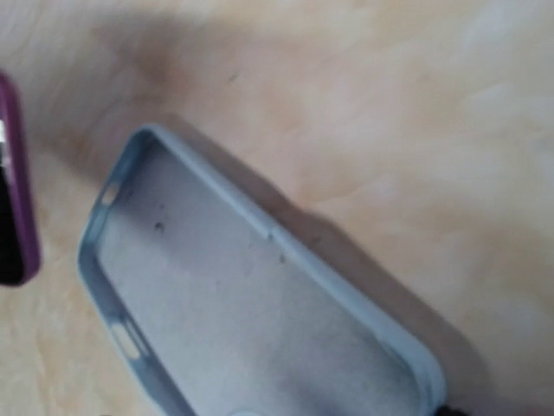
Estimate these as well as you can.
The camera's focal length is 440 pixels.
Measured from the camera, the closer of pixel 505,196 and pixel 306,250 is pixel 505,196.
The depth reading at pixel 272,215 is 5.4 in.
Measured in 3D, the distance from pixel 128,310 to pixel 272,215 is 3.1 in.
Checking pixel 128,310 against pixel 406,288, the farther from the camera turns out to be pixel 128,310.
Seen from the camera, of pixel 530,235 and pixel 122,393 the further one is pixel 122,393.
